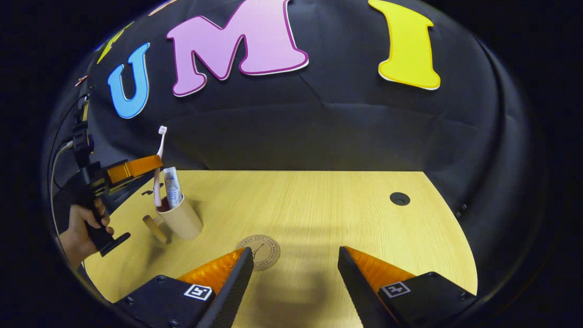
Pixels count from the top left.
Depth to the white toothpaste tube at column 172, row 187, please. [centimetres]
approx. 31.1 cm
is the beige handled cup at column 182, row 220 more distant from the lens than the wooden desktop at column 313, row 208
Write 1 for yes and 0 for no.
0
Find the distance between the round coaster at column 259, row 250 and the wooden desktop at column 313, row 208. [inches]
approx. 6.6 in
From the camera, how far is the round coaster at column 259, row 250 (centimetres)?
approx. 28.1 cm
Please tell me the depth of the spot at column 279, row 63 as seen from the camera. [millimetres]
approx. 321 mm
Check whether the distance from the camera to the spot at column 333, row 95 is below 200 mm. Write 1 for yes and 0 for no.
0
